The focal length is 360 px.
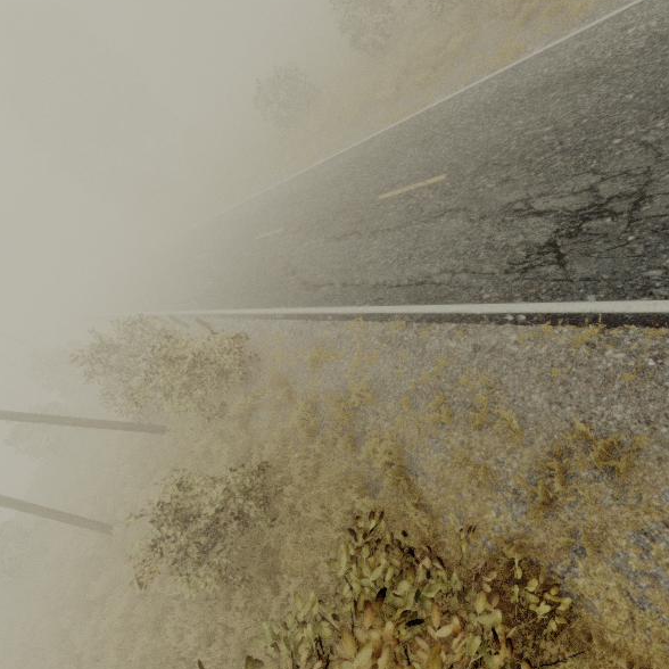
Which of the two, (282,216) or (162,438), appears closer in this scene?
(162,438)

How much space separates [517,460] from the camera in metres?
5.08

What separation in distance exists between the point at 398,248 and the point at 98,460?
16.1 meters

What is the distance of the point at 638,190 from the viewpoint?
17.6ft

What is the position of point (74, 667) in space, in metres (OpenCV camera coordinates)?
(-6.86, 8.79, 9.90)

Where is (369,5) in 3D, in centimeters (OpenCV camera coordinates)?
(150, -1408, 1534)

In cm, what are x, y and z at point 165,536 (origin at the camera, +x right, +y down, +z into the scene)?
(-292, 349, 642)

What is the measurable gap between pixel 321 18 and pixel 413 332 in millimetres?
34360

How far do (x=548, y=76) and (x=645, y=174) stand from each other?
4.19m

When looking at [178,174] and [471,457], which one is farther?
[178,174]

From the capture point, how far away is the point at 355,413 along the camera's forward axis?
7.58 metres

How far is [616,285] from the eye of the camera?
16.6 feet

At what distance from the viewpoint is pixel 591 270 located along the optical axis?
537 centimetres

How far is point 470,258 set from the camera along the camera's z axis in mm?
7074

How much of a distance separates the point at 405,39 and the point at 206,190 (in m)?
19.9

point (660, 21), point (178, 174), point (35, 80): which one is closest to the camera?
point (660, 21)

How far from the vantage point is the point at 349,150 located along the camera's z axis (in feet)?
45.1

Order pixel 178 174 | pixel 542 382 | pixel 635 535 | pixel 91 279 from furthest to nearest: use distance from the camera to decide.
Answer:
1. pixel 91 279
2. pixel 178 174
3. pixel 542 382
4. pixel 635 535

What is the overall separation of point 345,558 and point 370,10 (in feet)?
65.0

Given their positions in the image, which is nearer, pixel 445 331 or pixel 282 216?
pixel 445 331

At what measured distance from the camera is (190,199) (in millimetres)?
33211

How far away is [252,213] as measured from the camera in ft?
59.9
